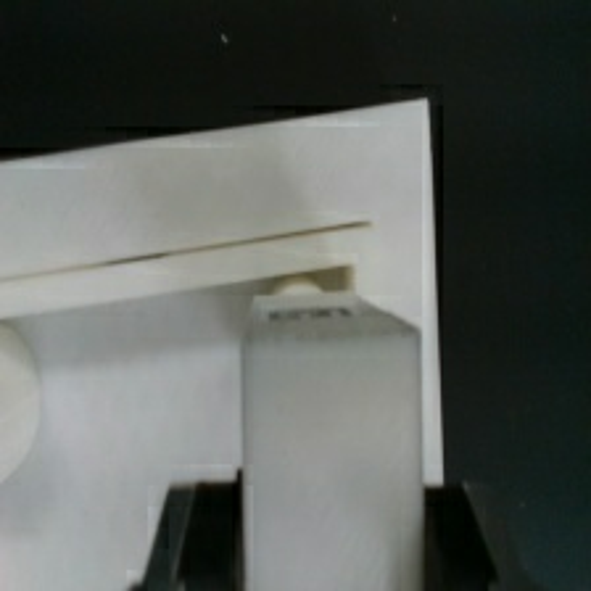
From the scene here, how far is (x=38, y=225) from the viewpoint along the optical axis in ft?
0.429

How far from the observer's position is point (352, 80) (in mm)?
160

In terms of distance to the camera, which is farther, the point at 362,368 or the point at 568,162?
the point at 568,162

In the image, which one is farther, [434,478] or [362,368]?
[434,478]

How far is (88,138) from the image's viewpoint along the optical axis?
0.514 ft

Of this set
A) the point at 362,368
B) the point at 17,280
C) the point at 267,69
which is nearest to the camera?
the point at 362,368

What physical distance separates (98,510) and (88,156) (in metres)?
0.080

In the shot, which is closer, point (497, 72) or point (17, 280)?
point (17, 280)

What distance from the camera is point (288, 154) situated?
13.2 centimetres

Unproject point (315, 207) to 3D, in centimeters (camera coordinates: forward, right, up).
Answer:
(13.4, 0.5, 1.5)

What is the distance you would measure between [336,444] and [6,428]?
136 millimetres

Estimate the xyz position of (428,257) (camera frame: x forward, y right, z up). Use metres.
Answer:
(0.136, 0.042, 0.006)

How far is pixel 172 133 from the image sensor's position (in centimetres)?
15.8

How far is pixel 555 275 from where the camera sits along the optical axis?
168 millimetres

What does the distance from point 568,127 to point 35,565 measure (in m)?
0.231

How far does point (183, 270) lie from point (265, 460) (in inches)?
2.98

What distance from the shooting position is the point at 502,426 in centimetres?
17.0

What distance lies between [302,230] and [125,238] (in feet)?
0.183

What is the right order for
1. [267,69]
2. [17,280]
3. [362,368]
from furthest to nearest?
1. [267,69]
2. [17,280]
3. [362,368]

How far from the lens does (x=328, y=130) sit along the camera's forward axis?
0.133m

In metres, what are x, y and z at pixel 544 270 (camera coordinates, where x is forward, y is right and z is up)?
(0.167, 0.098, 0.005)

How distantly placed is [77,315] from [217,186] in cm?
6.8

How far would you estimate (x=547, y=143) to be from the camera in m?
0.165
